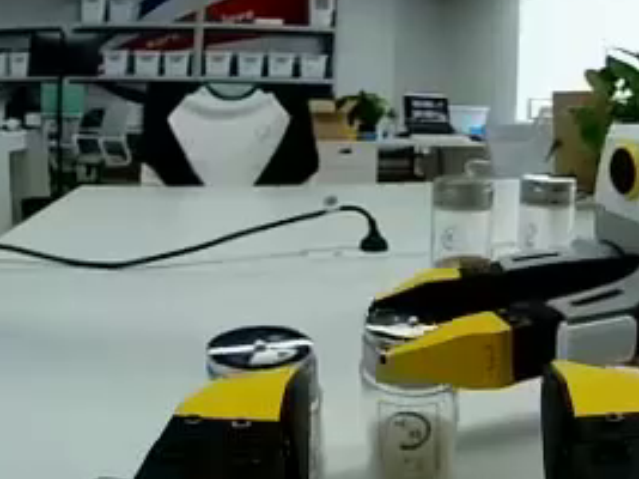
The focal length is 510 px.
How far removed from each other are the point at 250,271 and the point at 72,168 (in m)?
4.580

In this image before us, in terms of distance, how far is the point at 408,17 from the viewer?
5199 mm

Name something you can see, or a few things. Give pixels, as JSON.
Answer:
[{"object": "black cable", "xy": [120, 264]}]

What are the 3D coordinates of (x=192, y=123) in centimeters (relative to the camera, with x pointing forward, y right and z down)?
(127.3, -34.0, -28.9)

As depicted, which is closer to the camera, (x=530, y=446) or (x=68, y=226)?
(x=530, y=446)

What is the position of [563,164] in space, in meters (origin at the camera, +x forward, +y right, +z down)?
(1.145, 0.607, -0.179)

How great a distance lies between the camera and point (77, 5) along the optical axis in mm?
4664

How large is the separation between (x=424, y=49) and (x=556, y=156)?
14.998ft

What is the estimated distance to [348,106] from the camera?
3.250m

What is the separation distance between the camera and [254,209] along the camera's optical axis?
950 mm

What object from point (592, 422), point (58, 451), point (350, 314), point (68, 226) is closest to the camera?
point (592, 422)

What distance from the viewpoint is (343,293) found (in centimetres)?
52.0

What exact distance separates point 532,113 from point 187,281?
411.0 centimetres

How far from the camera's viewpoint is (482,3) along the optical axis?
4.613m

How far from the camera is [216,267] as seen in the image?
0.602 m

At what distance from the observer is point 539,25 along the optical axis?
12.202ft

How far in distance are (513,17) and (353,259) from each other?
436.8 cm
